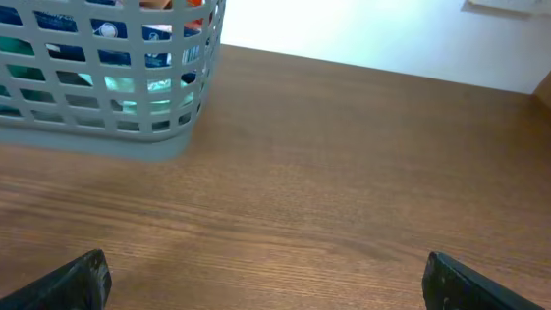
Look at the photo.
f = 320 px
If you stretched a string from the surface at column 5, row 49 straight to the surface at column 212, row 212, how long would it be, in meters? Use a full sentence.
The Euclidean distance from the surface at column 5, row 49 to the surface at column 212, row 212 measures 0.209 m.
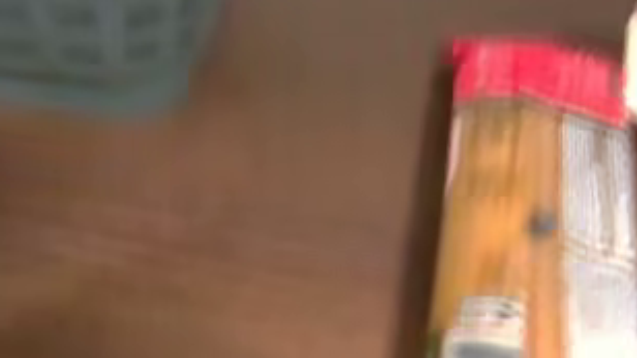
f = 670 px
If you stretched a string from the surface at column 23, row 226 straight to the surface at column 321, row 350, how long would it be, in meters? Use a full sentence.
The Euclidean distance from the surface at column 23, row 226 to the surface at column 321, row 350 measures 0.146 m.
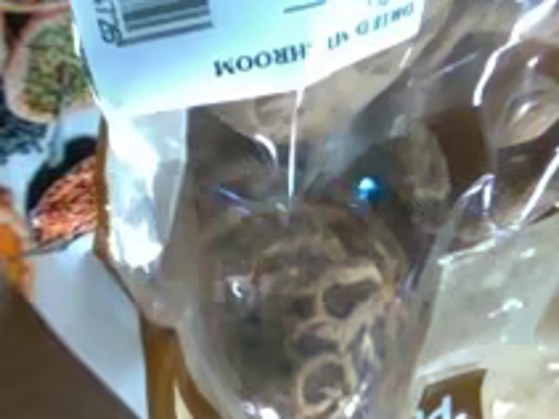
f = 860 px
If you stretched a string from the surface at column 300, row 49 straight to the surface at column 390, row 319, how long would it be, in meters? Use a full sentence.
The Euclidean distance from the surface at column 300, row 49 to the surface at column 390, row 319 measures 0.049 m.
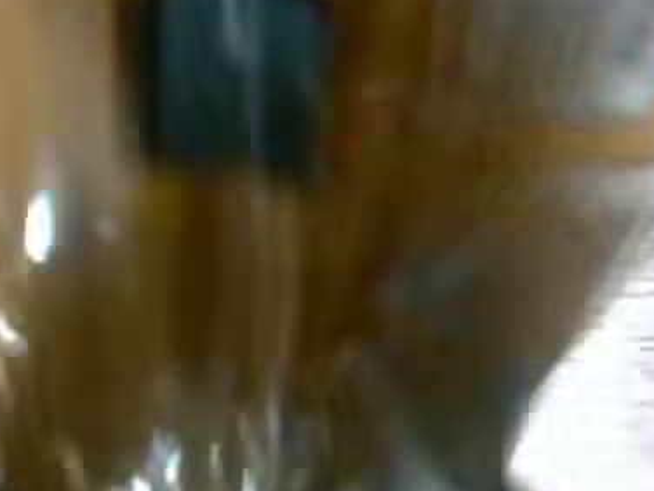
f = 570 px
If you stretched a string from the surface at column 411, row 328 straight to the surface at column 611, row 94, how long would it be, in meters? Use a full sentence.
The Euclidean distance from the surface at column 411, row 328 to the surface at column 611, row 94 measures 0.042 m.
